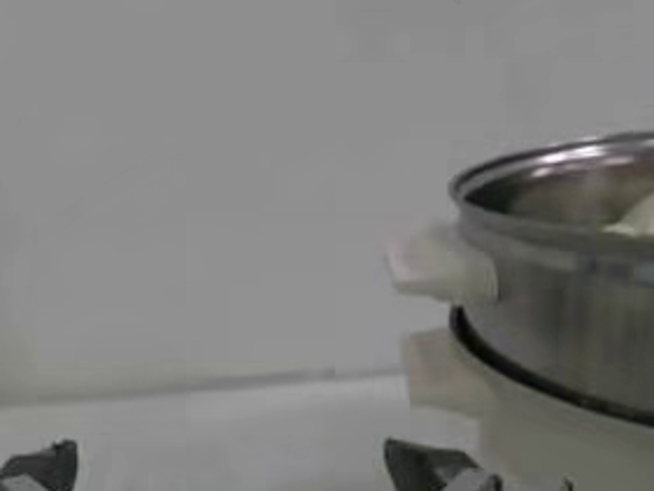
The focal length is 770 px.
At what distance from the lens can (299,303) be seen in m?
0.709

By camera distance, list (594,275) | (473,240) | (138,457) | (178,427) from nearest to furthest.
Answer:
(594,275) → (473,240) → (138,457) → (178,427)

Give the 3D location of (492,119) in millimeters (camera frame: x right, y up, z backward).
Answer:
(135, 105, -683)

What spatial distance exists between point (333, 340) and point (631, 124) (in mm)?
310

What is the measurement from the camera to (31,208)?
672mm

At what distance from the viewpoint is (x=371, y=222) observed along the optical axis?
0.696 m

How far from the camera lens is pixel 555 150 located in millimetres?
491

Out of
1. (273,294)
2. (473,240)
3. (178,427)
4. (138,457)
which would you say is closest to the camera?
(473,240)

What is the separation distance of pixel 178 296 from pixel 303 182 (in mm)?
156

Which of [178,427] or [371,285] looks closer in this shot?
[178,427]

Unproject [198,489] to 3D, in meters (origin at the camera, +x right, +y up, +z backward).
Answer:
(-0.094, -0.179, -0.547)

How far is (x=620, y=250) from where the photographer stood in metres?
0.293

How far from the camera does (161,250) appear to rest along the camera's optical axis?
689mm

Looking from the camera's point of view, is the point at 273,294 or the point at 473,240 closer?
the point at 473,240

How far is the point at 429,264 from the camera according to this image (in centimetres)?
36.5

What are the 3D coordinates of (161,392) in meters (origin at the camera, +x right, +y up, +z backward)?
(-0.158, -0.141, -0.714)

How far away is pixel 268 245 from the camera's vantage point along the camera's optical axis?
2.280 ft

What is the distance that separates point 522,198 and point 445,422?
0.237 meters

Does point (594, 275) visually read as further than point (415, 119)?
No

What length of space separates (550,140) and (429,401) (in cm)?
37.7

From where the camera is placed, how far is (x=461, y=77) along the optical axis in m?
0.673

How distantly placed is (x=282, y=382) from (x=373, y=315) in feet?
0.346

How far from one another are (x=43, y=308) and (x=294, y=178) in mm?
266
